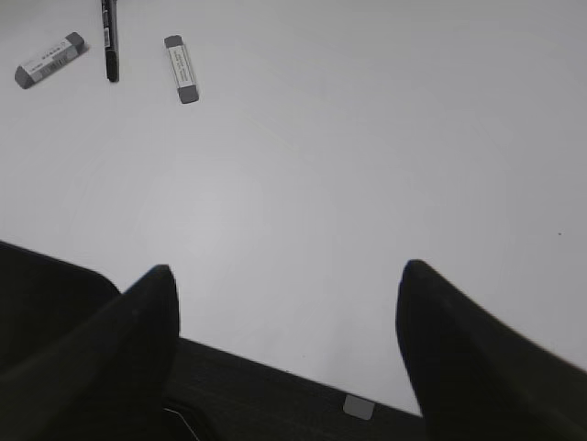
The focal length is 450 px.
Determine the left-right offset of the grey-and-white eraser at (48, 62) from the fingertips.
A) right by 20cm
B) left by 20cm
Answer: B
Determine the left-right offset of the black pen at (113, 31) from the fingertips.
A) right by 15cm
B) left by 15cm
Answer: B
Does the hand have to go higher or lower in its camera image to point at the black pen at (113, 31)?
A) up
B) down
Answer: A
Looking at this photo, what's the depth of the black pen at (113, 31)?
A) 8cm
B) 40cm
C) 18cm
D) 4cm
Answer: B
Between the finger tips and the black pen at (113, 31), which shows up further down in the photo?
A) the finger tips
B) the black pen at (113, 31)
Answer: A
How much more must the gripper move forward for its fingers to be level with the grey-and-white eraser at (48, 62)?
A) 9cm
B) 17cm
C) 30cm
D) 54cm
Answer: C
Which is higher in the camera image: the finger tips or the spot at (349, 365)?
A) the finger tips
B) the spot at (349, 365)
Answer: A
